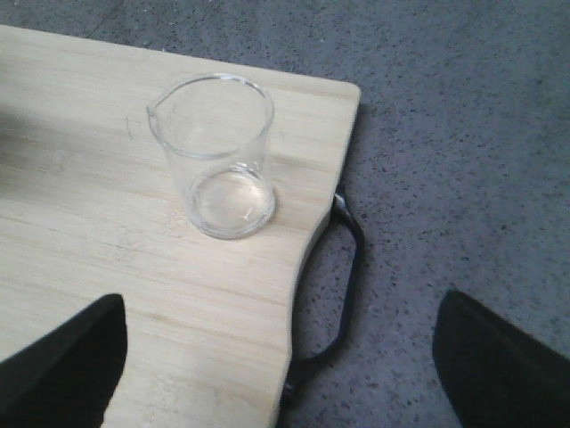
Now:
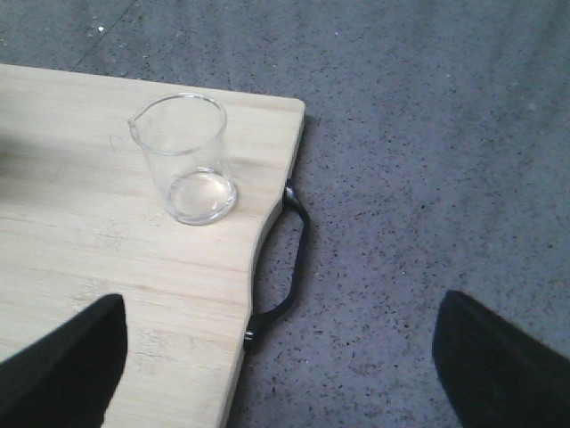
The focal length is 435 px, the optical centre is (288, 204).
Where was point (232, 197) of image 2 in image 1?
[270, 206]
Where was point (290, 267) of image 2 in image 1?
[338, 297]
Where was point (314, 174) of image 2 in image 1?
[368, 178]
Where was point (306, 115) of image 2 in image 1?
[361, 103]
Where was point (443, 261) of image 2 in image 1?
[530, 301]
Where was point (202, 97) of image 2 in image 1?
[243, 81]
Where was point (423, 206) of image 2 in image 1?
[504, 226]
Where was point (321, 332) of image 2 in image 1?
[376, 385]
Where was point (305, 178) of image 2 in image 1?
[357, 183]
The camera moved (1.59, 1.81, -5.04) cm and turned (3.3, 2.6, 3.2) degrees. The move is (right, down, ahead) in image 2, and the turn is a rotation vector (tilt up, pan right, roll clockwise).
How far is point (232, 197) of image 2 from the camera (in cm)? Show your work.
In image 1: (270, 206)
Lens distortion: small
With the camera's turn undone = (270, 206) rotated by (-3.3, -2.6, -3.2) degrees = (251, 233)
Shift in y = 233 - 197 = 36 px
Pixels from centre = 233 - 204 = 29 px
Depth = (focal length * move down - pixels from centre * move ahead) / shift = (435 * 1.81 - 29 * (-5.04)) / 36 = (787.35 - (-146.16)) / 36 = 933.51 / 36 = 25.9 cm
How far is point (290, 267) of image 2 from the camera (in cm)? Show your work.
In image 1: (338, 297)
Lens distortion: small
With the camera's turn undone = (338, 297) rotated by (-3.3, -2.6, -3.2) degrees = (325, 321)
Shift in y = 321 - 267 = 54 px
Pixels from centre = 321 - 204 = 117 px
Depth = (focal length * move down - pixels from centre * move ahead) / shift = (435 * 1.81 - 117 * (-5.04)) / 54 = (787.35 - (-589.68)) / 54 = 1377.03 / 54 = 25.5 cm
